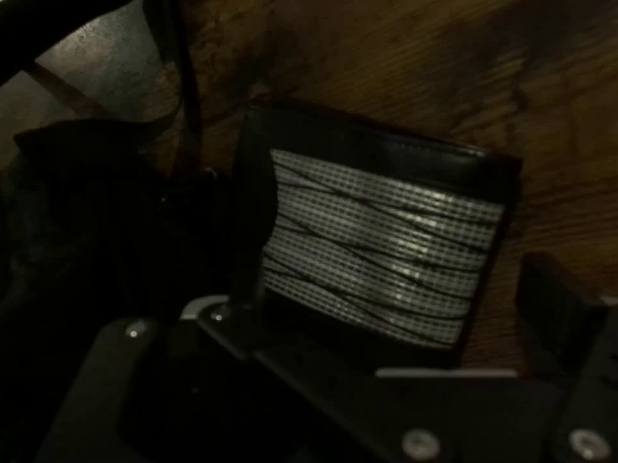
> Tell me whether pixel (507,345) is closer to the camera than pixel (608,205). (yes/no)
No.
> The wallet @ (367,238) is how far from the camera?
180 millimetres.
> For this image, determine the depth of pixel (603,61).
154 millimetres.
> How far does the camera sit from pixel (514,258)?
180 millimetres.
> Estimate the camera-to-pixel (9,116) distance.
357 millimetres.
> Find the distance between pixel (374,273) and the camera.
181 millimetres.
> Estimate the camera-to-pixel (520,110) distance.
169 millimetres.
